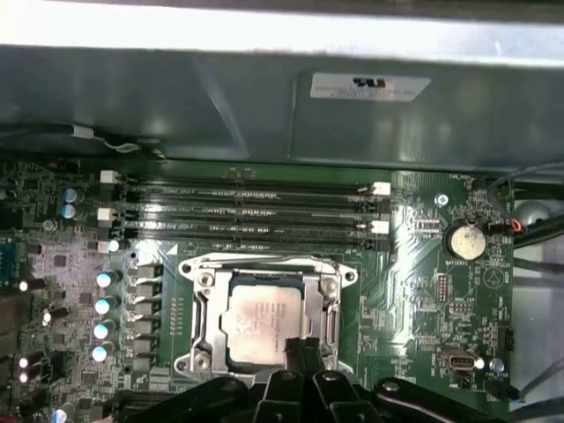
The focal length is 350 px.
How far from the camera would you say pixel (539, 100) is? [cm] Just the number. 9.8
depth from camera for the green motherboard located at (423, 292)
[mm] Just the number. 203
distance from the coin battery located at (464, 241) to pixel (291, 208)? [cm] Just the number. 10.1
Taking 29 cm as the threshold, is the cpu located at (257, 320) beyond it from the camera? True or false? false
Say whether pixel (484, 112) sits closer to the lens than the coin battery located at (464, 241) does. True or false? true
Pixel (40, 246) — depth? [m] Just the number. 0.204
